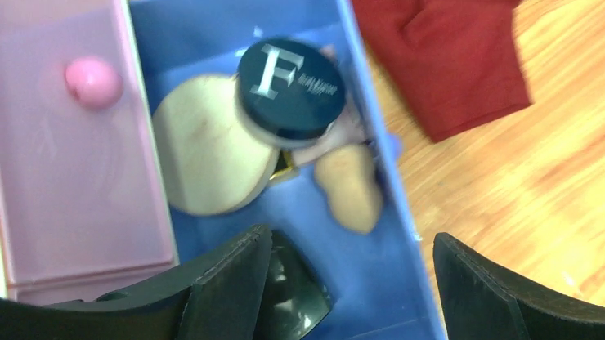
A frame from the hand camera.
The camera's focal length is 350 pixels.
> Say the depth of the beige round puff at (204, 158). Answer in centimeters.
Looks like 21.6 cm.
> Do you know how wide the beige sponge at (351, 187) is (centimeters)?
That'd be about 3.1 cm.
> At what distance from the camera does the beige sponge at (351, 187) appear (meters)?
The depth is 0.211 m.
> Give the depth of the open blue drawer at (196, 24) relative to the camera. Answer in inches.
Around 8.5 in.
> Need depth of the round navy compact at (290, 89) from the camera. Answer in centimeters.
Roughly 19.9 cm.
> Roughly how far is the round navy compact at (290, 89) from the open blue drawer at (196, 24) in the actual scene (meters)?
The distance is about 0.079 m.
